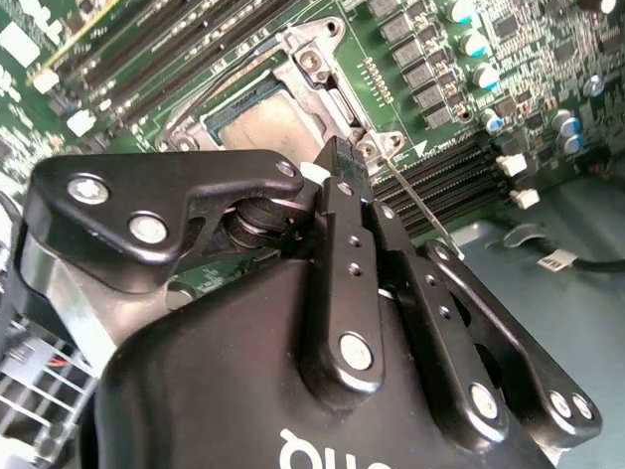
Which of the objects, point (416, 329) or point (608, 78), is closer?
point (416, 329)

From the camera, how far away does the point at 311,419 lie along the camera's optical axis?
0.201ft

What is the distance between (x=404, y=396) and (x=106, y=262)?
60 millimetres

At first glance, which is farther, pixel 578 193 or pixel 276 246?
pixel 578 193

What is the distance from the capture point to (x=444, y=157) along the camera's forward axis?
185mm

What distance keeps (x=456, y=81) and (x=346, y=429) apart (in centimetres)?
15.4

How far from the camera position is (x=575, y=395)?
9.4 centimetres

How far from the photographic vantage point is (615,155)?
18.4cm

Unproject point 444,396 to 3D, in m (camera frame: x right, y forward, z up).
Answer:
(0.024, 0.072, -0.030)

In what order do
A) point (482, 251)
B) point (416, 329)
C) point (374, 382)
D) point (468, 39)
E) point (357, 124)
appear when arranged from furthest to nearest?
point (482, 251), point (357, 124), point (468, 39), point (416, 329), point (374, 382)

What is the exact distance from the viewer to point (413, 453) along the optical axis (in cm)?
6.4

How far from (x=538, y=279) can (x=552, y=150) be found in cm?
6.3

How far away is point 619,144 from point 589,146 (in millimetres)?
13

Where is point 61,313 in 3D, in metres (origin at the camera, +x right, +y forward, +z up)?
(-0.048, 0.075, -0.015)

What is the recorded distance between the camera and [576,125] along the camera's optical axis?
6.62 inches

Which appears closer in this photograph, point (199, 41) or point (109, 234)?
point (109, 234)

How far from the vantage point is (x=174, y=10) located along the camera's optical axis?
15.2 cm

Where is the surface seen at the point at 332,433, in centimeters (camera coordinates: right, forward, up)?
(0.3, 6.1, -3.1)

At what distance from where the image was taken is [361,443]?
0.062m

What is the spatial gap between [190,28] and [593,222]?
189 millimetres

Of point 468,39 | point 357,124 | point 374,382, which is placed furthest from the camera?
point 357,124

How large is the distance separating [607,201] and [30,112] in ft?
0.881

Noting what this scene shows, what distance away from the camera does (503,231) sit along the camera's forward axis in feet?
0.658
